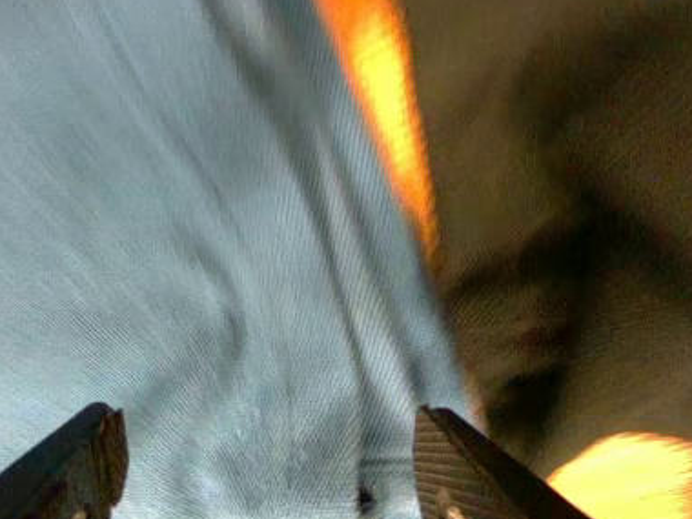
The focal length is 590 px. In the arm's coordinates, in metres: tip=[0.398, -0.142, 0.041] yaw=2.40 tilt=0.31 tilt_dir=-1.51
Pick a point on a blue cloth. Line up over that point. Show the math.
Blue cloth: pixel (50, 215)
Going straight down, the gripper lands at: (307, 338)
Gap right in the picture ≈ -0.067 m
Gap up in the picture ≈ 0.023 m
Picture right, in the arm's axes = (cos(yaw), sin(yaw)) = (cos(2.40), sin(2.40)) = (-0.737, 0.675)
Picture up, in the arm's axes = (-sin(yaw), cos(yaw)) = (-0.675, -0.737)
Move = gap right * picture right + gap up * picture up = -0.067 * (-0.737, 0.675) + 0.023 * (-0.675, -0.737) = (0.034, -0.062) m
Goal = tip + move = (0.398, -0.142) + (0.034, -0.062) = (0.432, -0.204) m
Distance to move = sqrt(0.034^2 + (-0.062)^2) = 0.071 m
Lined up to begin with (within 0.02 m)? 0.071 >= 0.02, so no
